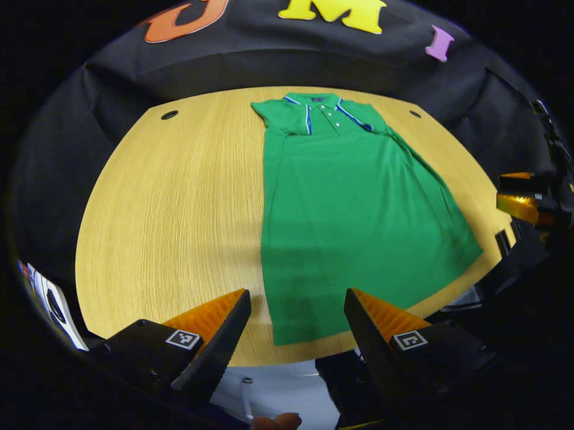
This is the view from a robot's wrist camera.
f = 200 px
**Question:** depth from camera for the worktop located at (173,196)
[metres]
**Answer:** Somewhere near 0.249 metres.

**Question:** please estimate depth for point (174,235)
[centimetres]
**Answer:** Roughly 21.9 centimetres.

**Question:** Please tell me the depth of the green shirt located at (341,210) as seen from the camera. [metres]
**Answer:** The green shirt located at (341,210) sits about 0.247 metres away.

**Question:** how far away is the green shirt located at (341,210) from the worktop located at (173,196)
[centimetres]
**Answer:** It comes to 24.3 centimetres.

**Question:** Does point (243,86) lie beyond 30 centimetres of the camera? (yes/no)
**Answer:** Yes.

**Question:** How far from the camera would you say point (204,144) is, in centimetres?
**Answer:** It's roughly 31.3 centimetres from the lens.

